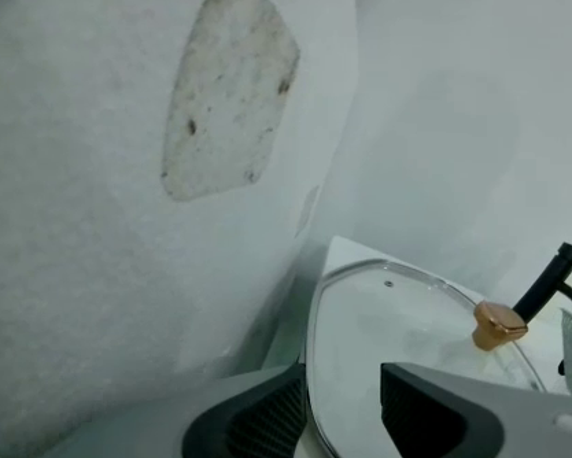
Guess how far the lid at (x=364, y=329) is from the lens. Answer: 15.6 centimeters
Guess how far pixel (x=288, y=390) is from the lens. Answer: 8.0 centimeters
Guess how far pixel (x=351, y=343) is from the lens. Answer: 14.1 centimeters
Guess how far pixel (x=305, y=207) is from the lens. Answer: 23.2 centimeters
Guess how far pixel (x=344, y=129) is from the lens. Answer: 28.2 centimeters
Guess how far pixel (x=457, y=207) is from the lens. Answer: 25.9 centimeters
